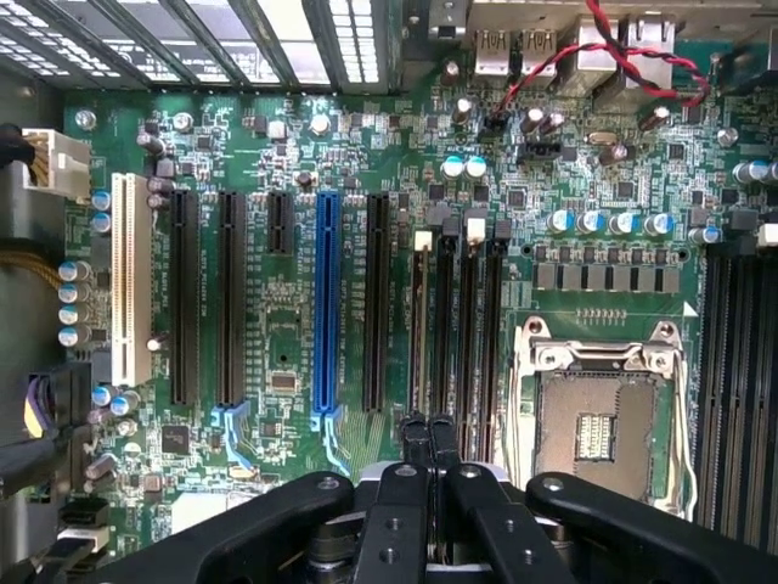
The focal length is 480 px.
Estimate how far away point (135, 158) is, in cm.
20.1
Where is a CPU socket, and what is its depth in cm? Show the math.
Position in the image: (596, 420)
Endpoints: (506, 412), (687, 418)
Span in pixels = √((687 - 506)² + (418 - 412)²) = 181 px
Real span ≈ 7.5 cm
Depth = focal length × real span / span in pixels = 480 × 7.5 / 181 = 19.9 cm
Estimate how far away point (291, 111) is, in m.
0.200
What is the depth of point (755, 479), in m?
0.202
